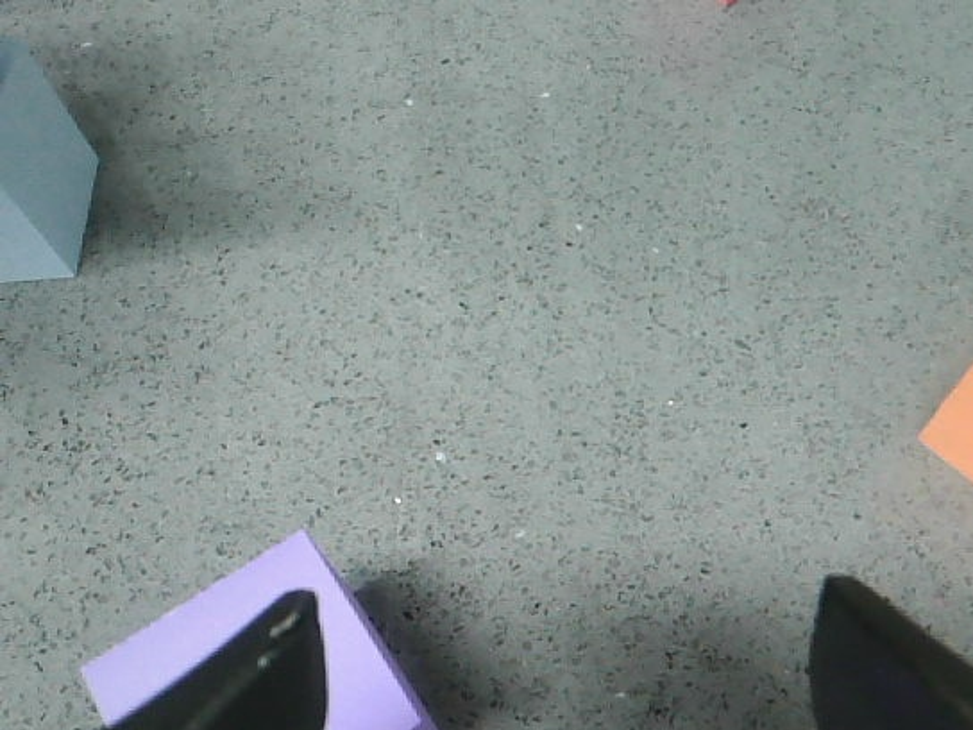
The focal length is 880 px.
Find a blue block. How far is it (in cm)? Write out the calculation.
Location: (49, 161)
Edge pixels: (49, 83), (49, 278)
Size in the image = 278 − 83 = 195 px
True size ≈ 7.2 cm
Distance = focal length × true size ÷ size in the image = 880 × 7.2 ÷ 195 = 32.5 cm
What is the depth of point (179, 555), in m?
0.290
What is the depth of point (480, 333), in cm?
33.0
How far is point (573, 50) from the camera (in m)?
0.398
